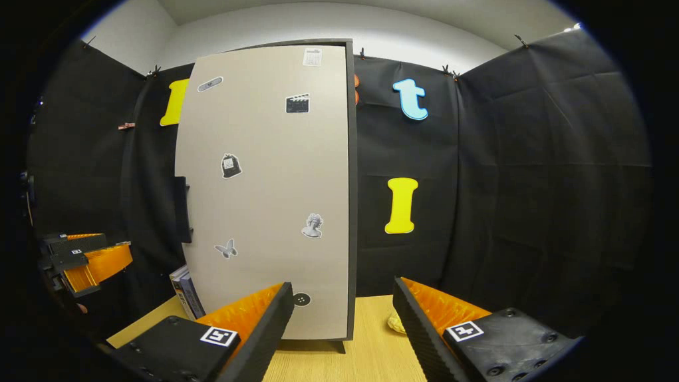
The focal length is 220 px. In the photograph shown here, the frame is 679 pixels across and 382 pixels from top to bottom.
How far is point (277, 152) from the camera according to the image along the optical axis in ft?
1.009

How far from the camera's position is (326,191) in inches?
12.71

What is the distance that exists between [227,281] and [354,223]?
24.8 cm

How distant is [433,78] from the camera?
0.844 m

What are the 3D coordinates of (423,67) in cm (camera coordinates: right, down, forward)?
(42.7, -69.9, 84.1)

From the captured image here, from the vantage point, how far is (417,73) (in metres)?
0.834

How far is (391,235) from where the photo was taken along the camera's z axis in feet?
2.746

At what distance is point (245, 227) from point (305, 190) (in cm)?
11.6

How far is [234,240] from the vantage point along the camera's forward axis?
0.301 metres

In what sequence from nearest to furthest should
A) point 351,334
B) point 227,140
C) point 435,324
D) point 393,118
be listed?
point 435,324, point 227,140, point 351,334, point 393,118

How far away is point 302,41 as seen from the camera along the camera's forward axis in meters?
0.307

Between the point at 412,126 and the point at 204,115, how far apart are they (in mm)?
784

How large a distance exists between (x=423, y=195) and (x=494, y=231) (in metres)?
0.348

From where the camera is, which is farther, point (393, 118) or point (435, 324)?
point (393, 118)

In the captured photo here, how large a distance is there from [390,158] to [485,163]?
39.9 centimetres

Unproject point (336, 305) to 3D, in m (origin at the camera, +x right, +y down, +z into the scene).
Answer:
(-0.004, 0.235, 0.337)

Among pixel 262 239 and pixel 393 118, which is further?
pixel 393 118

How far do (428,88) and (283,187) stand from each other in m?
0.908

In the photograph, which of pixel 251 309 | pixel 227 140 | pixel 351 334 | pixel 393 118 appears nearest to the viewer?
pixel 251 309

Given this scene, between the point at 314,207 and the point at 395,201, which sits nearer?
the point at 314,207

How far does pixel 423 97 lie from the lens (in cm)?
83.2

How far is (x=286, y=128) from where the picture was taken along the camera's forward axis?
12.11 inches

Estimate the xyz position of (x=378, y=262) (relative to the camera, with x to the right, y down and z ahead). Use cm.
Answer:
(16.5, 34.0, 83.7)
